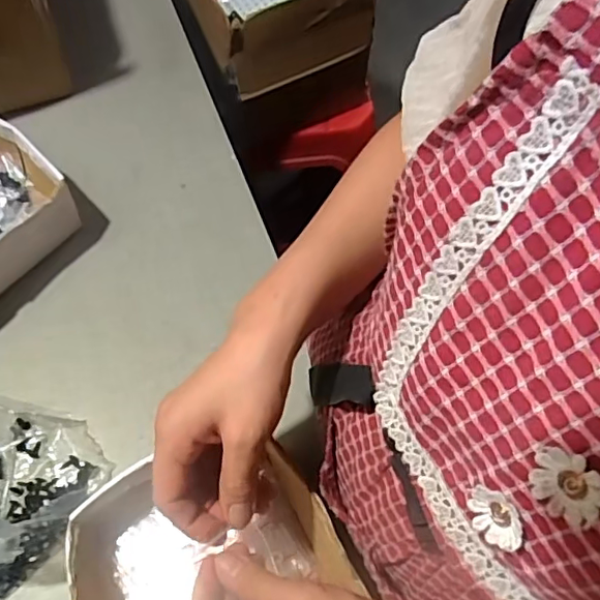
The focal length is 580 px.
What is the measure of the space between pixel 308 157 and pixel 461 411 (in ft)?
3.046

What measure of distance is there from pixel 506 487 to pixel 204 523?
0.629 ft

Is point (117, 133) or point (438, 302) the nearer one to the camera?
point (438, 302)

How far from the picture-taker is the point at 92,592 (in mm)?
379

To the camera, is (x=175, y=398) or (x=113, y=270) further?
(x=113, y=270)

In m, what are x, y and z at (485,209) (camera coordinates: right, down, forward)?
(0.066, -0.031, 0.220)

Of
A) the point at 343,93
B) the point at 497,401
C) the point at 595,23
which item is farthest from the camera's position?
the point at 343,93

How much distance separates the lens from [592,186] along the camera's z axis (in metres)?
0.200

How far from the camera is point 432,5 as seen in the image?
195.7 cm

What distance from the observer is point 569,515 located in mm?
203

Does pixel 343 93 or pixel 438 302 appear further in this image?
pixel 343 93

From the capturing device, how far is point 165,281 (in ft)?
1.863

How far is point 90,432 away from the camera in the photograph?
0.486 metres

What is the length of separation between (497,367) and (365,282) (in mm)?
205

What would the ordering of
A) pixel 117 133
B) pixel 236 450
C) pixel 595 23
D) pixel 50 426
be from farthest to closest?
pixel 117 133 > pixel 50 426 > pixel 236 450 > pixel 595 23

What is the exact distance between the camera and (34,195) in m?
0.597

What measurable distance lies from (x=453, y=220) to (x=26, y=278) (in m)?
0.447

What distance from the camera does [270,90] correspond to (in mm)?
961

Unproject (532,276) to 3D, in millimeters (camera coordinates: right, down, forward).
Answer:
(81, -7, 211)

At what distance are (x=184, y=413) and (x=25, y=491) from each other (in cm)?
22.7

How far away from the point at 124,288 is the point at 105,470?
7.12 inches

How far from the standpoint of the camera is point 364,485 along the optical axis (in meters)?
0.367

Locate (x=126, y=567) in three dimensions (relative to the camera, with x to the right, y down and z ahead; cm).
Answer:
(-13.3, 20.5, 41.8)
